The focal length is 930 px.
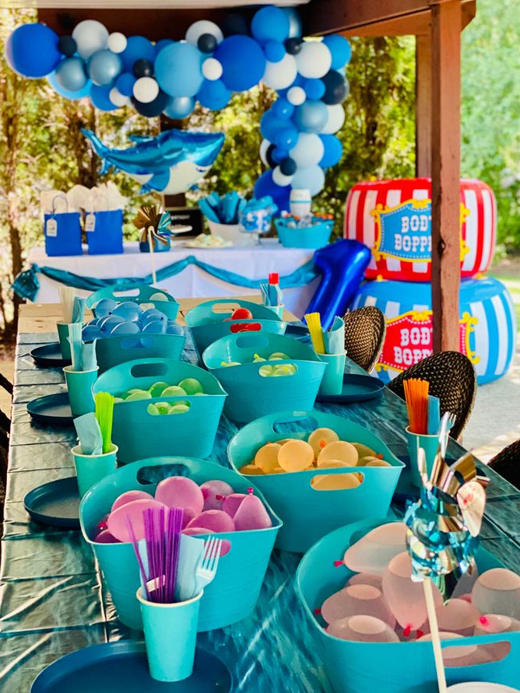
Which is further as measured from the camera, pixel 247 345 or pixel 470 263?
pixel 470 263

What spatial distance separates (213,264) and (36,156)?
8.36 feet

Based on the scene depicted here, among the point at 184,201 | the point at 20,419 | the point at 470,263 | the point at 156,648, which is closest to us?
the point at 156,648

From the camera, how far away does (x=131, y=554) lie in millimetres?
1149

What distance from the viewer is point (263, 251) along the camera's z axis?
570 centimetres

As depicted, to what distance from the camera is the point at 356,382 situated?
2.47 metres

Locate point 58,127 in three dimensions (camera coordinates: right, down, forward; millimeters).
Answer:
(-1593, -1738, 7382)

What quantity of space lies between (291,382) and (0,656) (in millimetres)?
1026

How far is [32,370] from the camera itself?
2.75 meters

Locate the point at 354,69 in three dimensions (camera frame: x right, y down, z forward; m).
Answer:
(0.81, -2.38, 7.99)

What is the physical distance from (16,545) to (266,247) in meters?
4.50

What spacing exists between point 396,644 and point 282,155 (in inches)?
216

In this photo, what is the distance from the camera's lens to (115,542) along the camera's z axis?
123 cm

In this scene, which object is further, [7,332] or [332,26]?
[7,332]

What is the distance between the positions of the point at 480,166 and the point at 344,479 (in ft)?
37.9

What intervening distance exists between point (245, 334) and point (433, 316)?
7.90ft

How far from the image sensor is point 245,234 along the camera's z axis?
6038 mm

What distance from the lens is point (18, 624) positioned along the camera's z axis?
1228mm

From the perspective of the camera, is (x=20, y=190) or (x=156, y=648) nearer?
(x=156, y=648)

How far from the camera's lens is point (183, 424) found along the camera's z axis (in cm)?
180

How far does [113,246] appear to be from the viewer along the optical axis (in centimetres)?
555

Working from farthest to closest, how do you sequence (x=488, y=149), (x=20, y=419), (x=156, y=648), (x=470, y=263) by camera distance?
(x=488, y=149)
(x=470, y=263)
(x=20, y=419)
(x=156, y=648)

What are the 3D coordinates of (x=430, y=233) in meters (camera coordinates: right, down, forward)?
(1.00, -0.66, 5.46)
